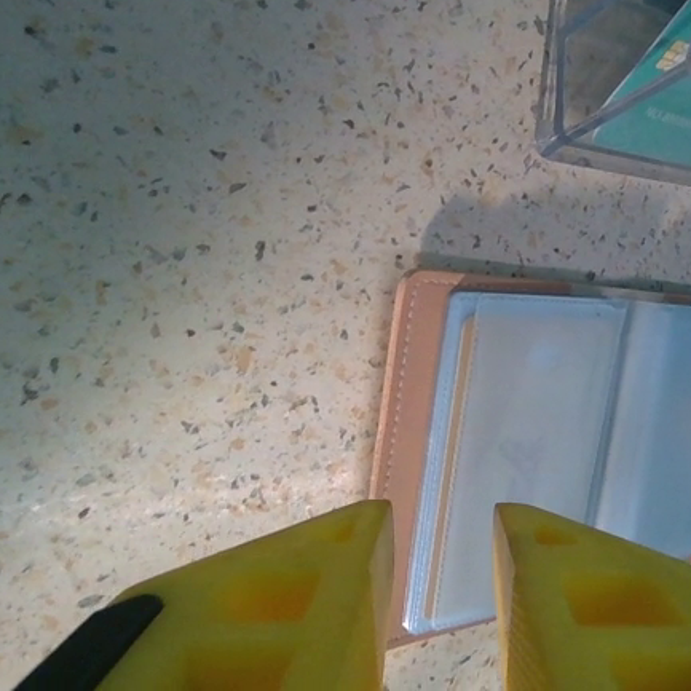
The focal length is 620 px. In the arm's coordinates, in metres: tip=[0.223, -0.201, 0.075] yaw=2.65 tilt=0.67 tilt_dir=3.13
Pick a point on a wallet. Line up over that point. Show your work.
Wallet: pixel (581, 402)
Where the gripper would land: (285, 411)
Offset right in the image ≈ 0.084 m
Offset up in the image ≈ -0.011 m
Image right, in the arm's axes = (cos(yaw), sin(yaw)) = (cos(2.65), sin(2.65)) = (-0.882, 0.472)
Image up, in the arm's axes = (-sin(yaw), cos(yaw)) = (-0.472, -0.882)
Move = offset right * image right + offset up * image up = 0.084 * (-0.882, 0.472) + (-0.011) * (-0.472, -0.882) = (-0.069, 0.049) m
Target = tip + move = (0.223, -0.201) + (-0.069, 0.049) = (0.154, -0.152) m
Distance to move = sqrt((-0.069)^2 + 0.049^2) = 0.085 m
Lined up already (within 0.02 m)? 0.085 >= 0.02, so no
